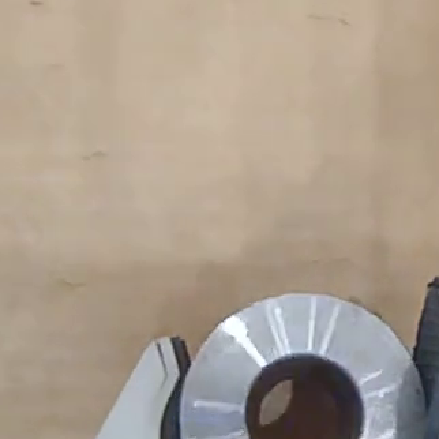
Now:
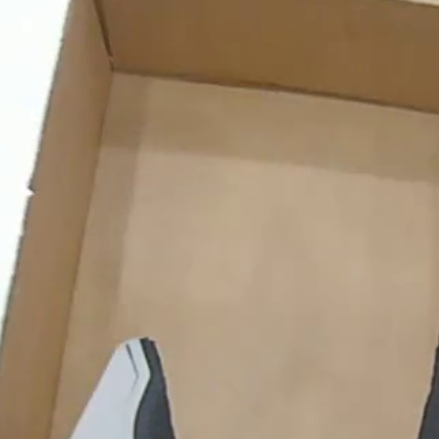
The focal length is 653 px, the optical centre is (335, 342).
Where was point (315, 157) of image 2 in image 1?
out of view
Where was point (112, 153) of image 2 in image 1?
out of view
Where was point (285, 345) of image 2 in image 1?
out of view
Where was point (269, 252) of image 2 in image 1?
out of view
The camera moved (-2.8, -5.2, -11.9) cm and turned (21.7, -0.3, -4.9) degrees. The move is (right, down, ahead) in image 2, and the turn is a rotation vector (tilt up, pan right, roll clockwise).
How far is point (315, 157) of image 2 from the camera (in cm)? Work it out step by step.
In image 1: out of view, so can't triangulate
Depth by eye: about 31.0 cm
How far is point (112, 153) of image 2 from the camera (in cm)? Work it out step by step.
In image 1: out of view, so can't triangulate
Depth by eye: about 29.6 cm
